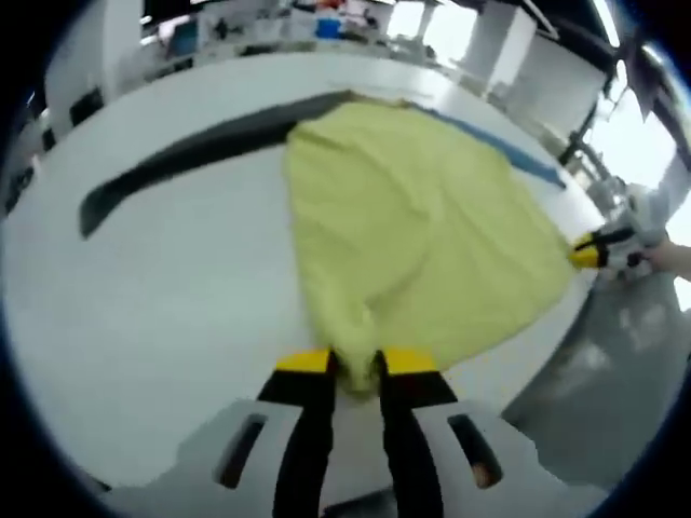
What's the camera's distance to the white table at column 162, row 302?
In camera coordinates, the white table at column 162, row 302 has a depth of 11.3 cm.
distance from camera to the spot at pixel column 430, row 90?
The distance between the lens and the spot at pixel column 430, row 90 is 54.4 cm.
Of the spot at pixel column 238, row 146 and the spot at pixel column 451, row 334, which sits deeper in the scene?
Between the spot at pixel column 238, row 146 and the spot at pixel column 451, row 334, the greater distance from the camera belongs to the spot at pixel column 238, row 146.
